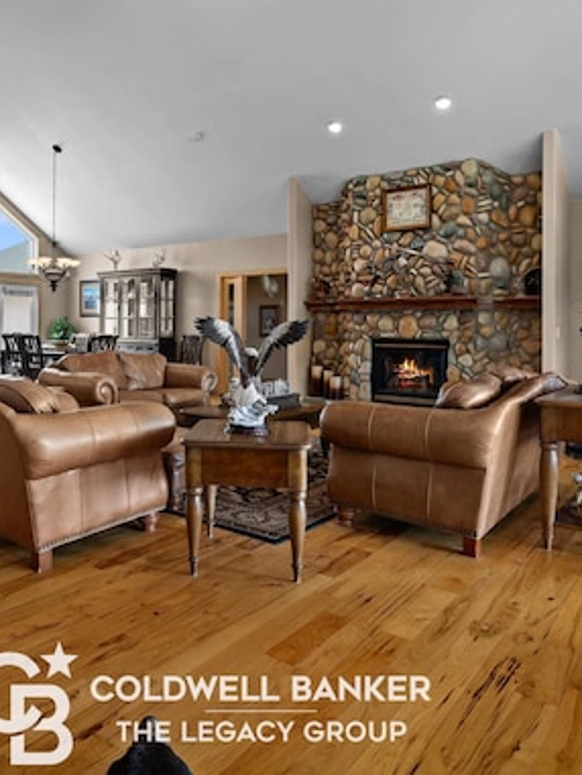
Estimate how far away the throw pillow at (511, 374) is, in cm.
353.1
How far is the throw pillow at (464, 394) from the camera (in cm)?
314.3
